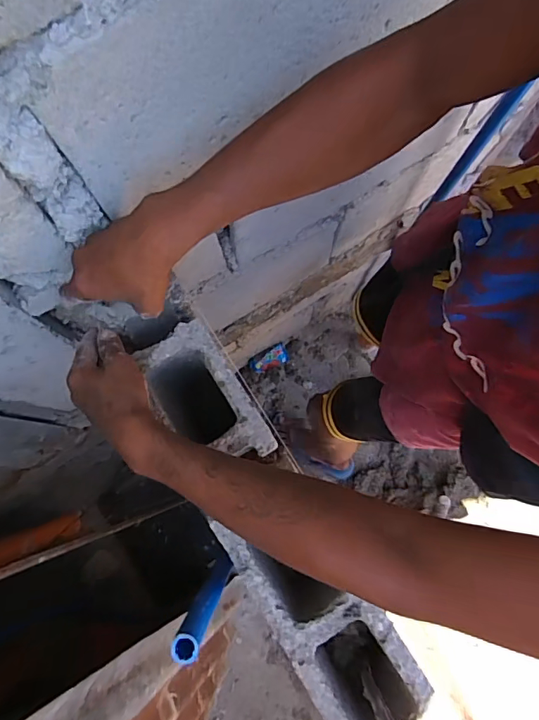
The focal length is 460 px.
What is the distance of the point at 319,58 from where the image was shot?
37.8 cm

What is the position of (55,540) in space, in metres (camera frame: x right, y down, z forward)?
(-0.523, 0.439, 1.134)

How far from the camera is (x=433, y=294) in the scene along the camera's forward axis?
20.24 inches

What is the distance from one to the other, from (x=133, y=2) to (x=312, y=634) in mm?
474

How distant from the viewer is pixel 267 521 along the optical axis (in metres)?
0.32

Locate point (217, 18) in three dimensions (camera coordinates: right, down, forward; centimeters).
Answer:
(-3.3, -21.5, 29.3)

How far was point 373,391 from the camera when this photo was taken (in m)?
0.66

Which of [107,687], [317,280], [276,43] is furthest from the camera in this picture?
[317,280]

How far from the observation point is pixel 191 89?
0.33 metres

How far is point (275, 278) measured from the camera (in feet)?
2.66

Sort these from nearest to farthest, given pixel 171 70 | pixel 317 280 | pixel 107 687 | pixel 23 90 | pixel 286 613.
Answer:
pixel 23 90 < pixel 171 70 < pixel 286 613 < pixel 107 687 < pixel 317 280

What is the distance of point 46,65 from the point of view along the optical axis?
0.836 ft

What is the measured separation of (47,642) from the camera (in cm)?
103.8

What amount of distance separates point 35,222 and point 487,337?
0.37 metres

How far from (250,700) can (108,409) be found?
115.6 centimetres

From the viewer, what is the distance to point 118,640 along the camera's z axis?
1.11 meters

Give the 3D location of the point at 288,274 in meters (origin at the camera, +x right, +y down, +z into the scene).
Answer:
(0.033, -0.154, 0.834)

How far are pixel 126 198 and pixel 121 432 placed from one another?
196 mm

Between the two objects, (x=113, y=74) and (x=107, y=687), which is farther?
(x=107, y=687)

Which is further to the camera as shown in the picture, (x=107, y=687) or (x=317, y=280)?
(x=317, y=280)

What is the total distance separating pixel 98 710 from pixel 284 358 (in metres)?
0.94

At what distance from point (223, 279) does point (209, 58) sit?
373 millimetres
